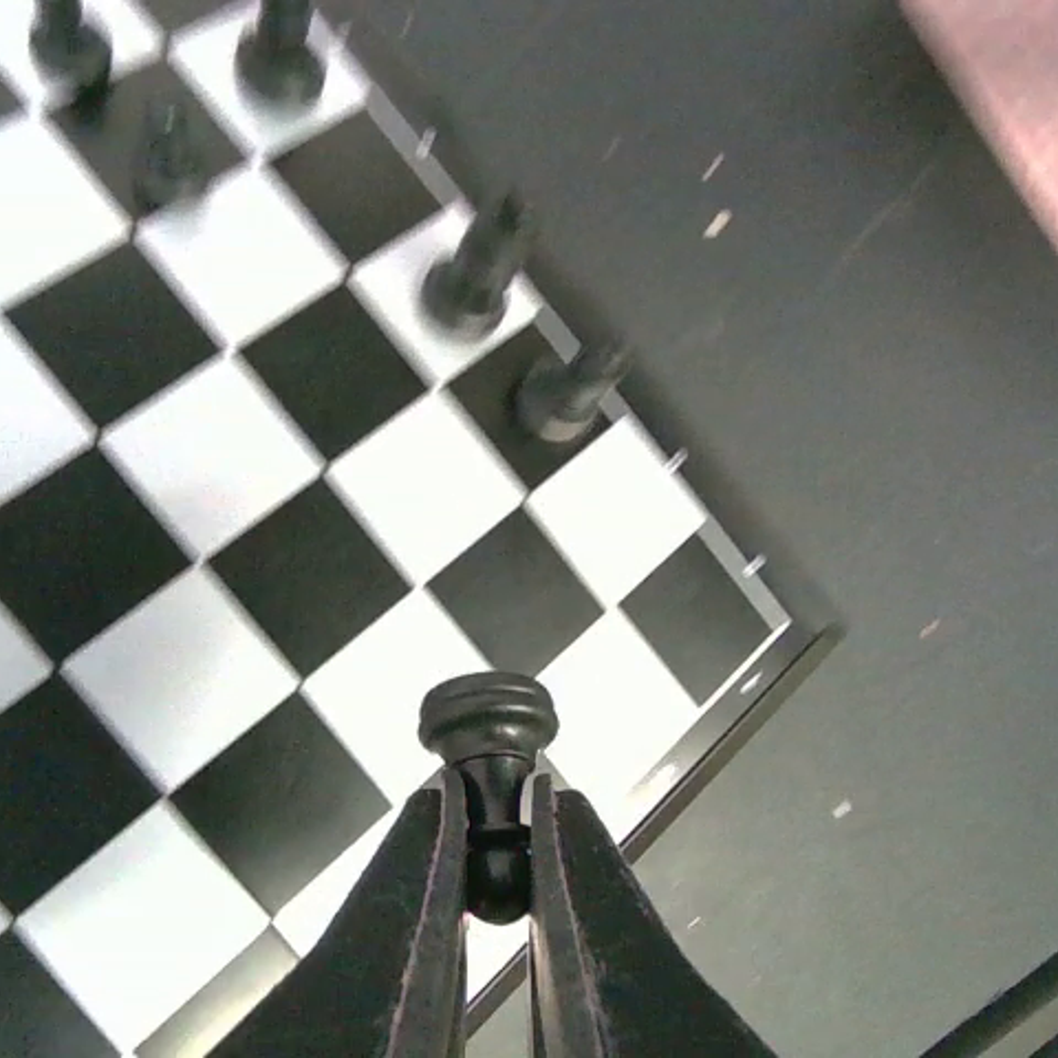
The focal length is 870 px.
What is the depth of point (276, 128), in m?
0.190
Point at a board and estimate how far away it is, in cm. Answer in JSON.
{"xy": [157, 501], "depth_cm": 17.1}
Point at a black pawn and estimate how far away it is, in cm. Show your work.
Position in the image: (276, 60)
Edge pixels: (236, 52), (314, 52)
Size in pixels = 314 - 236 = 78 px
Real size: about 1.7 cm
Depth = focal length * real size / size in pixels = 870 * 1.7 / 78 = 19.0 cm
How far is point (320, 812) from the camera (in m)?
0.171
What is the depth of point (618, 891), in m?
0.067
